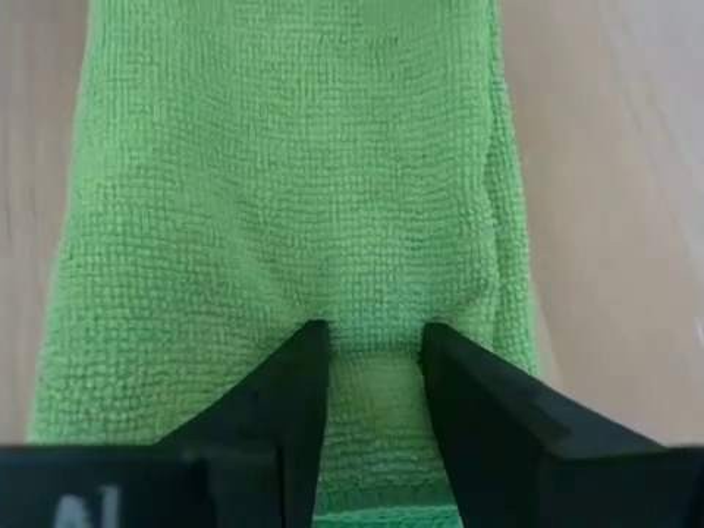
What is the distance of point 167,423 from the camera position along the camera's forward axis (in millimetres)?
90

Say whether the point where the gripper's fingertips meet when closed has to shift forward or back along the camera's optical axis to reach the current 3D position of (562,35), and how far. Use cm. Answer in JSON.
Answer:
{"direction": "forward", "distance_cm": 3.3}

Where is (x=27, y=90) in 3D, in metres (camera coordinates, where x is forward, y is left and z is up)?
(0.120, 0.084, 0.045)

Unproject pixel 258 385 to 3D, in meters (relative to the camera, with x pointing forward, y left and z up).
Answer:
(0.072, 0.014, -0.018)

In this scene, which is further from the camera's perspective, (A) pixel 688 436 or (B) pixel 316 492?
(A) pixel 688 436

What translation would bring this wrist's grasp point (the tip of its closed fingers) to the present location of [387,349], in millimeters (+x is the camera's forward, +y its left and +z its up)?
(-6, 0, 0)

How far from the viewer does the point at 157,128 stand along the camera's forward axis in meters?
0.10

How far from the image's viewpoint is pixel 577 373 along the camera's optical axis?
11.8 centimetres

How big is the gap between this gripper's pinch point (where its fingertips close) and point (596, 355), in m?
0.05

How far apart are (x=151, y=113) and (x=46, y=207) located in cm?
3.8

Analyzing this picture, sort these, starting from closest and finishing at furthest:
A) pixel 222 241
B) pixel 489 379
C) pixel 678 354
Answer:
1. pixel 489 379
2. pixel 222 241
3. pixel 678 354

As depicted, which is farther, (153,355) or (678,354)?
(678,354)

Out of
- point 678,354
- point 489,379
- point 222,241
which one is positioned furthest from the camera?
point 678,354

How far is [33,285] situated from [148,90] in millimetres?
53

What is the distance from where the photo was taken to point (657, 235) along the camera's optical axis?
0.13m

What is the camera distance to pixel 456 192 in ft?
0.36

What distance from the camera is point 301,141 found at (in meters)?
0.11

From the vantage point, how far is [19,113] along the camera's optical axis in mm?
118

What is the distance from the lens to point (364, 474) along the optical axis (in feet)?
0.31

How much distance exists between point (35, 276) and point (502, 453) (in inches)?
4.21

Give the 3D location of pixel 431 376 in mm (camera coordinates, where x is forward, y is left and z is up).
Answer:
(100, -17, -23)

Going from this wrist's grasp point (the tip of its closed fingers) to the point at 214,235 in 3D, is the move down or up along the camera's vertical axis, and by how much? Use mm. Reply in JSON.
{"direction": "up", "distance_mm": 24}

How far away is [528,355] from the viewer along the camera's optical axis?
0.10 m

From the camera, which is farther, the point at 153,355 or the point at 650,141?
the point at 650,141

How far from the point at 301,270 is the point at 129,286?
1.37 inches

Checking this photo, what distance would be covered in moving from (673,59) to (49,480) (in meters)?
0.18

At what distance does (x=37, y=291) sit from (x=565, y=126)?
143mm
